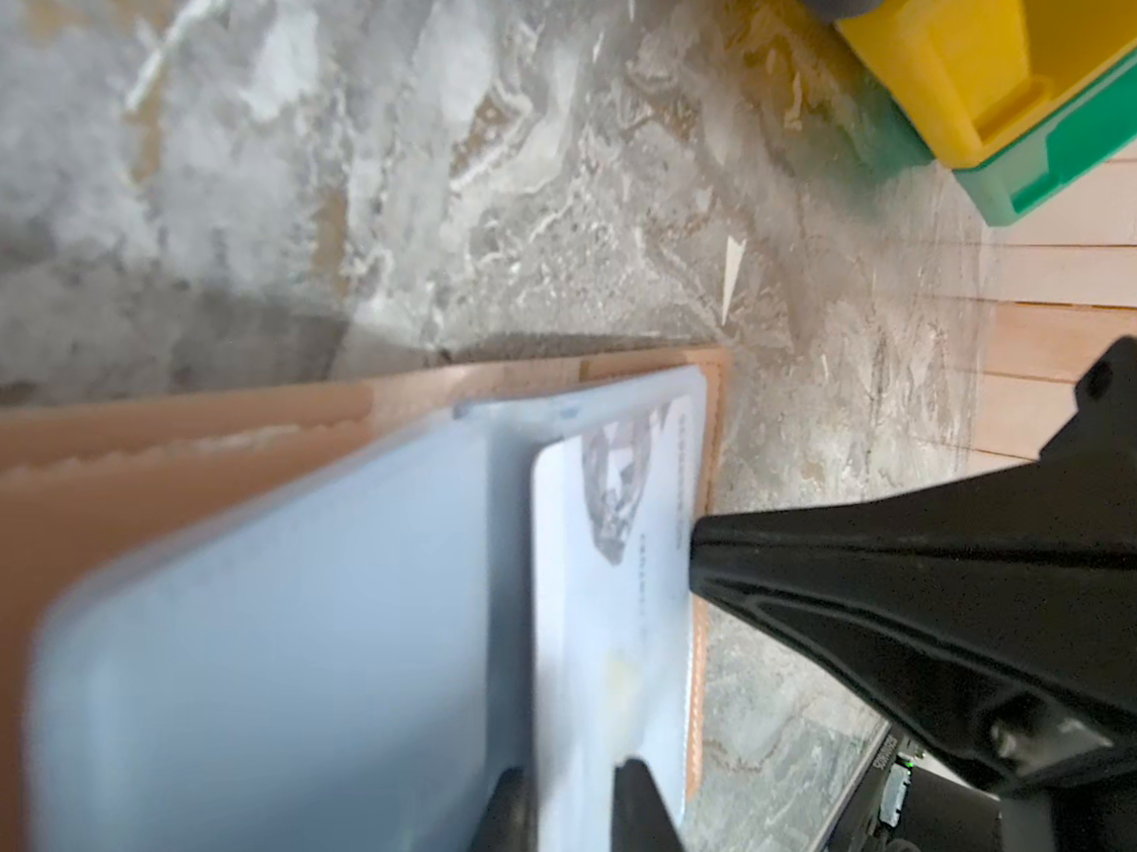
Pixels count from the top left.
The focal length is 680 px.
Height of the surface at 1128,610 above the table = 8 centimetres
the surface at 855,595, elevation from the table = 4 centimetres
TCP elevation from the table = 2 centimetres
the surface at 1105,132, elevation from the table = 6 centimetres
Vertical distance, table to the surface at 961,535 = 6 centimetres
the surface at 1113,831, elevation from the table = 8 centimetres
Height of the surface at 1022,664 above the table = 7 centimetres
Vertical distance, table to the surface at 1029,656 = 7 centimetres
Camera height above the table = 7 centimetres
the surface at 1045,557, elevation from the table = 7 centimetres
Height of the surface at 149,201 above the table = 0 centimetres
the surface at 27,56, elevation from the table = 0 centimetres
